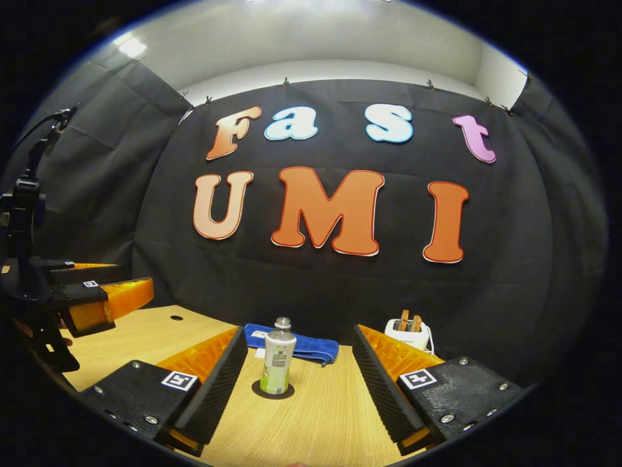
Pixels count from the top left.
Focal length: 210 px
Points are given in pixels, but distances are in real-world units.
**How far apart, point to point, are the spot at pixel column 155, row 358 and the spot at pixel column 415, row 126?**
127.6 centimetres

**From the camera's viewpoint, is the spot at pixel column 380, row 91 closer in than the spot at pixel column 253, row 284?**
no

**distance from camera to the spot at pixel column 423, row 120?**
69.7 centimetres

